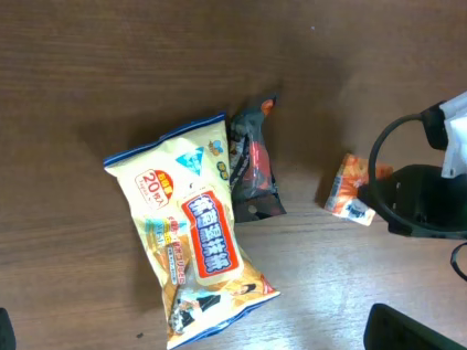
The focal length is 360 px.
If the packet at 253,187 slid straight toward the gripper, which way would it move across this image, left or right? left
If someone wants the gripper to touch the packet at 253,187, which way, right or left, should they move it in the camera's view? right
